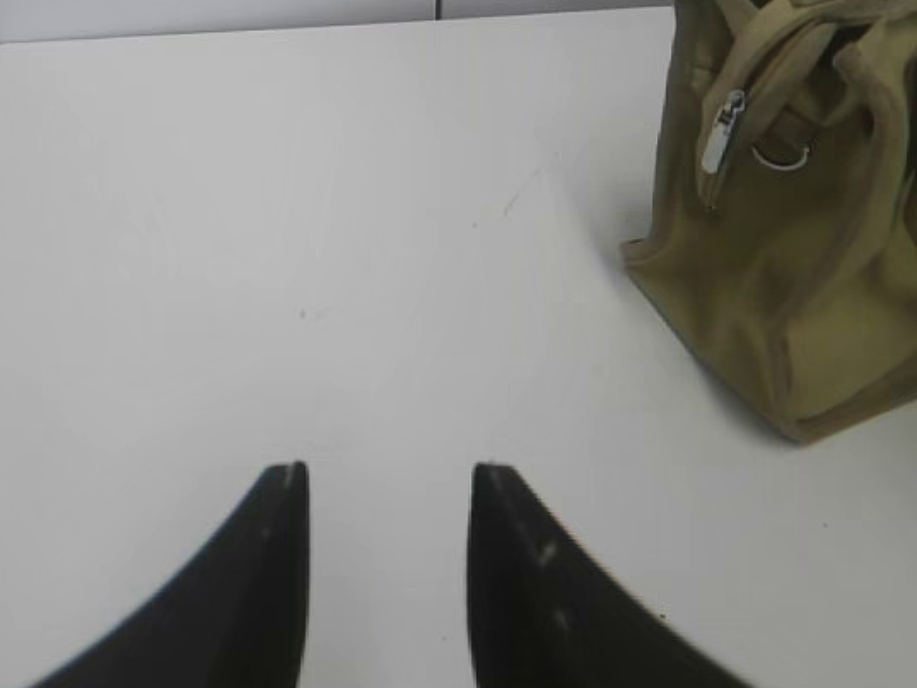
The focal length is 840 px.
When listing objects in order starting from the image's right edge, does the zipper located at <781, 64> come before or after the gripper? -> before
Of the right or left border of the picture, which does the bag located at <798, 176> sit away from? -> left
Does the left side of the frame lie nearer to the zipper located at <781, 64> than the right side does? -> no
